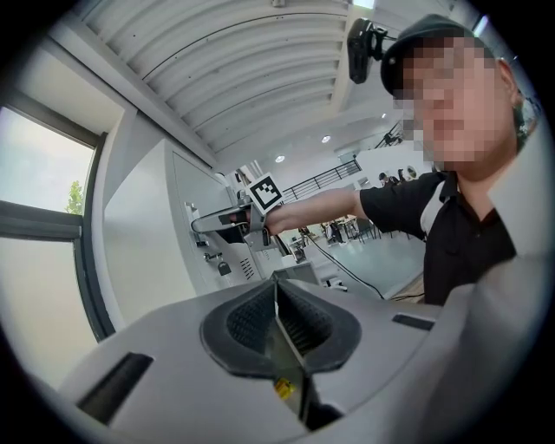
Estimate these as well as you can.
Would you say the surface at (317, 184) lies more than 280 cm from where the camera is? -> Yes.
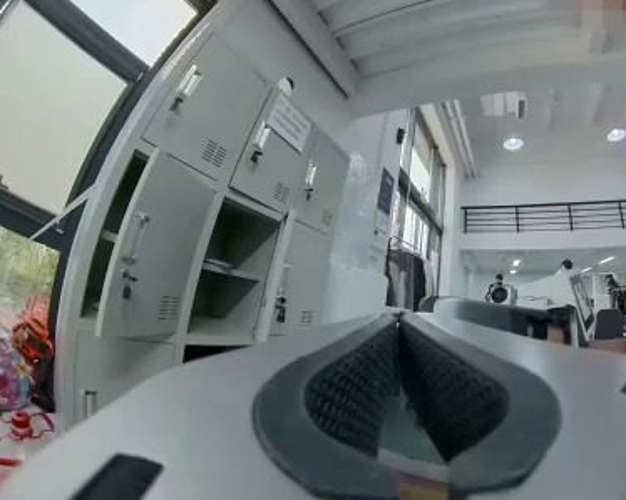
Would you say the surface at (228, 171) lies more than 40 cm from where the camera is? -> Yes.
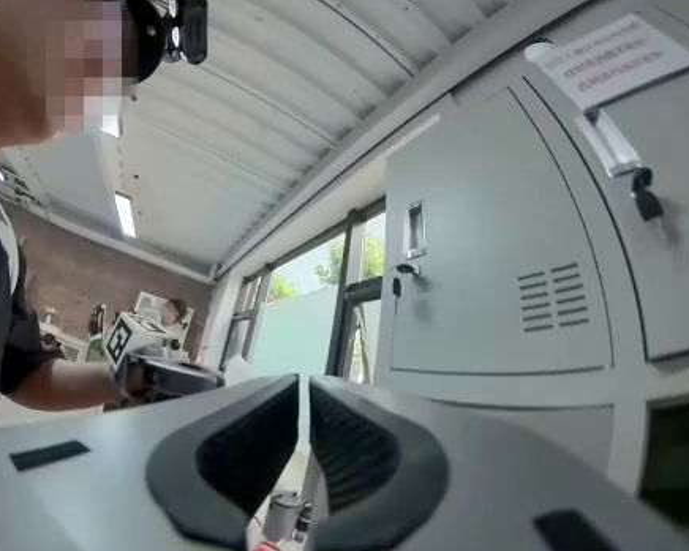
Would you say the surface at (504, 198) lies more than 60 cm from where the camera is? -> No.
